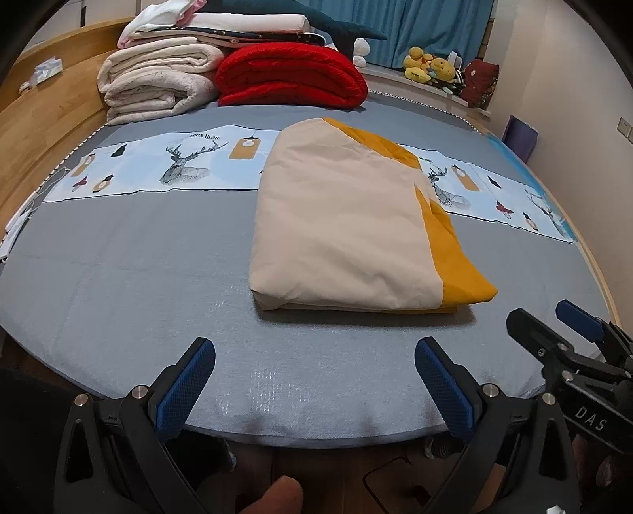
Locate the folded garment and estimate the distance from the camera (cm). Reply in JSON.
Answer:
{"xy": [348, 233], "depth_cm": 27.2}

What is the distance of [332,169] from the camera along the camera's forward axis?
1.142ft

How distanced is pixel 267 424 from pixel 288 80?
0.966 metres

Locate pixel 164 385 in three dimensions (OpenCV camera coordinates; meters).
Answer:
(-0.058, 0.045, 0.072)

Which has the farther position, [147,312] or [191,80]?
[191,80]

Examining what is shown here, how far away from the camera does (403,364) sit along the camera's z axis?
25.1cm

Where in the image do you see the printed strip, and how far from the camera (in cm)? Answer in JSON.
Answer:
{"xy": [158, 166], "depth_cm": 45.5}

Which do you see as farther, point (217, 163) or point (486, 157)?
point (486, 157)

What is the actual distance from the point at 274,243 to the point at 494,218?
0.542 m

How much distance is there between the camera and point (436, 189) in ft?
1.628

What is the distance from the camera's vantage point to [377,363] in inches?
9.85

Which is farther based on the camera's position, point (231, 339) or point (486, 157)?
point (486, 157)

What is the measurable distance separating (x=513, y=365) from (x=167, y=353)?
468 millimetres

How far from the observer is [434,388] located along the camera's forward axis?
0.286 feet

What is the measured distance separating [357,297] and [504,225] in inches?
19.42

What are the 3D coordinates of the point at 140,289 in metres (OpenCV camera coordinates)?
(-0.238, 0.030, 0.269)

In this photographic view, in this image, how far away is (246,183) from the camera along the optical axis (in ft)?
1.394

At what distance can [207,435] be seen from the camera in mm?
191

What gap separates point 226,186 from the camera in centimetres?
41.6
